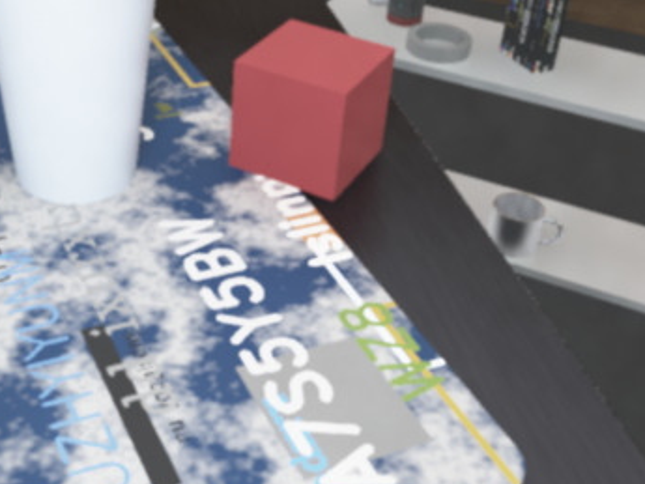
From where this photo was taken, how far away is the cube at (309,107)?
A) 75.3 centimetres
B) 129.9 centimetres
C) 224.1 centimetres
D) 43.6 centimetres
D) 43.6 centimetres
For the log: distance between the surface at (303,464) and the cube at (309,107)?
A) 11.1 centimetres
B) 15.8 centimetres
B) 15.8 centimetres
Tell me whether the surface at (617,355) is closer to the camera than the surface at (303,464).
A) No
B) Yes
A) No
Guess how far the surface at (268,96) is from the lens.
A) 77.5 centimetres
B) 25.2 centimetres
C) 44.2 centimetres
C) 44.2 centimetres
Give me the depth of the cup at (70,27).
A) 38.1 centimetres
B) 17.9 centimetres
A) 38.1 centimetres
